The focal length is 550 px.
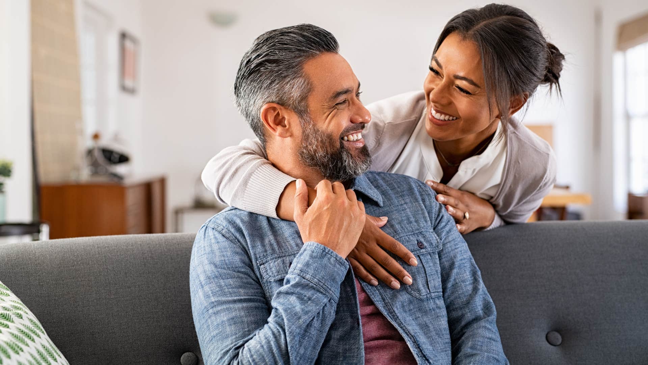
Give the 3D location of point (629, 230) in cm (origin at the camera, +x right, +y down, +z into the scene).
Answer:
(89, 14, 162)

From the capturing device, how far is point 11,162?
8.39 ft

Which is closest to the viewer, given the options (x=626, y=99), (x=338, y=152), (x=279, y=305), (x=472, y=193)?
(x=279, y=305)

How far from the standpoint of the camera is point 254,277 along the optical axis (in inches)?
46.3

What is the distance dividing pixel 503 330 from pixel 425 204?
1.37 feet

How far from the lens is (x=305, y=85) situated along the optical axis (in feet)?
4.35

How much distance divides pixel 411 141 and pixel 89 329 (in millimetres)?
972

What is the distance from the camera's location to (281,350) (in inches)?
39.4

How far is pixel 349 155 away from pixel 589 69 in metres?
6.22

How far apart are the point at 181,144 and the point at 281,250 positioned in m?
5.25

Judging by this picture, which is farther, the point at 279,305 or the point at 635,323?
the point at 635,323

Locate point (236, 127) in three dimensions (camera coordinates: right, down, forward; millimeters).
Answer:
(-990, -619, 6281)

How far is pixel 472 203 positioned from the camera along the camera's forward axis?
4.95 ft

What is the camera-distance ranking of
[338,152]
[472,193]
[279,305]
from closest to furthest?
[279,305], [338,152], [472,193]

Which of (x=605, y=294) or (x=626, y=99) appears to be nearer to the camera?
(x=605, y=294)

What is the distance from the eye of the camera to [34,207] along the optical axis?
3598 mm

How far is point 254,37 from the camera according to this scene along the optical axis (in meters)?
6.25

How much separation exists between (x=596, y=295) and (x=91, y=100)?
4417 millimetres

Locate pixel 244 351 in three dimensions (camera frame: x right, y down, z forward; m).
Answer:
(-0.14, 0.31, 1.00)

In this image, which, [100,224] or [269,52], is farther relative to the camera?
[100,224]

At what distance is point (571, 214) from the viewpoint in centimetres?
628

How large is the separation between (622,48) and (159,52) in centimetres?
507

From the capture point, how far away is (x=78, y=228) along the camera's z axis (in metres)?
3.81
